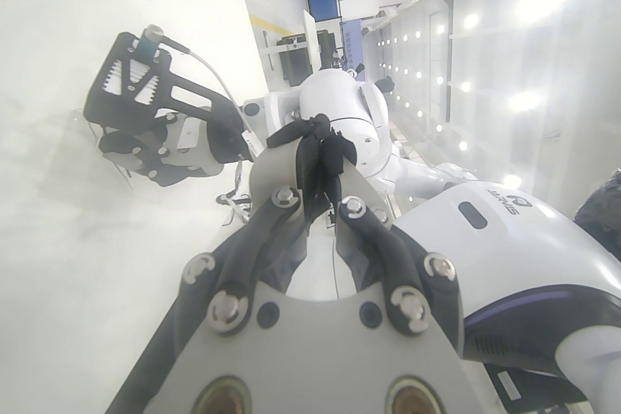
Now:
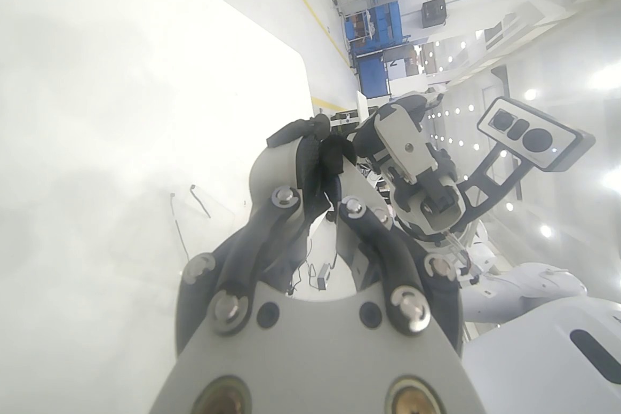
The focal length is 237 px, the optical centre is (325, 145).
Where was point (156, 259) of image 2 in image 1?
[91, 182]
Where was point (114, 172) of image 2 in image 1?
[1, 88]
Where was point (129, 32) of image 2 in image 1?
out of view
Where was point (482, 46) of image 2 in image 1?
out of view
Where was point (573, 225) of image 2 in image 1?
[483, 139]
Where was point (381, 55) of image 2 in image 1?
out of view
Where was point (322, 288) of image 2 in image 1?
hidden
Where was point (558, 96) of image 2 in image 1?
[492, 23]
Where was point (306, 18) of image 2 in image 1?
out of view
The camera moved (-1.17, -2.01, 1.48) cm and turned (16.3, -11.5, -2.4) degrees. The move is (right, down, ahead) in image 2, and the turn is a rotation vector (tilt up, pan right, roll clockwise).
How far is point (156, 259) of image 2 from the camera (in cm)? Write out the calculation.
Match in image 1: (91, 182)
Lens distortion: small
Corrected for the turn = (91, 182) rotated by (-16.3, 11.5, 2.4) degrees = (155, 236)
Parallax in y = 236 - 259 = -23 px
Pixels from centre = 236 - 145 = 91 px
Depth = (focal length · move down - pixels from centre · move ahead) / parallax = (237 · (-2.01) - 91 · 1.48) / (-23) = (-476.37 - 134.68) / (-23) = -611.05 / (-23) = 26.6 cm
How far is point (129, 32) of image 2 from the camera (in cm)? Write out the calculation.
Match in image 1: out of view, so can't triangulate
Depth by eye ≈ 28.1 cm
